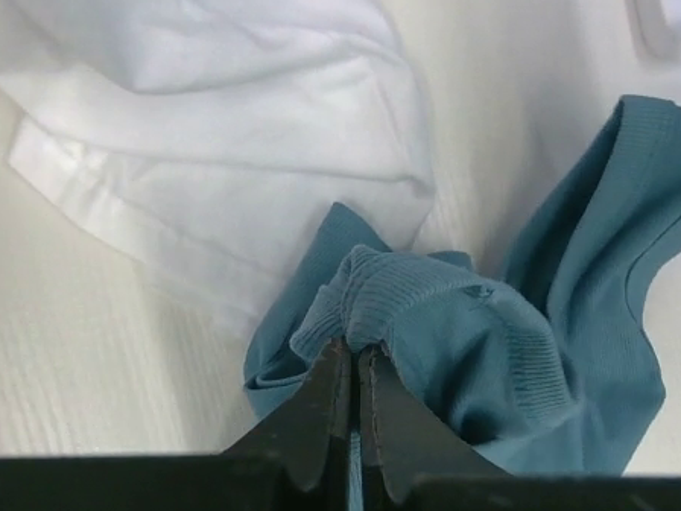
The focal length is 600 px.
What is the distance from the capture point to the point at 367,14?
0.878ft

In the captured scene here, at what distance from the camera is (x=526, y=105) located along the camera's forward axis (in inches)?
12.40

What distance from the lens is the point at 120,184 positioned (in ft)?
0.906

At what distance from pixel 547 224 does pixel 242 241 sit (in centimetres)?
14.0

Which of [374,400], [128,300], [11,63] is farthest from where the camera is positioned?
[128,300]

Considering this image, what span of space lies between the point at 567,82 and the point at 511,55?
0.035 meters

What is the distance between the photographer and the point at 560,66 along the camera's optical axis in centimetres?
31.9

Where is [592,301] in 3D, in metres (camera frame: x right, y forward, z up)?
(0.113, 0.262, -0.021)

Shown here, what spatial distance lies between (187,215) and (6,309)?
0.301 ft

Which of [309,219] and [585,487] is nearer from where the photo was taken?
[585,487]

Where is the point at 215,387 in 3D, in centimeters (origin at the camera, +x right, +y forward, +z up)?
(-6.0, 28.5, -6.3)

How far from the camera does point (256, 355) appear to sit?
263mm

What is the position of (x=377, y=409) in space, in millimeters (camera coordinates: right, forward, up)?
(6, 96, -25)

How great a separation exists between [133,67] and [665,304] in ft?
0.970

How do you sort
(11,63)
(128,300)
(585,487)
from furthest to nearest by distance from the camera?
(128,300) > (11,63) > (585,487)

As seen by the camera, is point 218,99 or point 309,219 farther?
point 309,219

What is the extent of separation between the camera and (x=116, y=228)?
278 millimetres

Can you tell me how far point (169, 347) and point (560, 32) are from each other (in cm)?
26.0

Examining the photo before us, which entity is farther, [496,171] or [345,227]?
[496,171]

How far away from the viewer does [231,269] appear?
0.280m

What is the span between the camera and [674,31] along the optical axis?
1.011ft

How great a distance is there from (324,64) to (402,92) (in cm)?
3.7

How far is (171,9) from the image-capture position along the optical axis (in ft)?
0.656
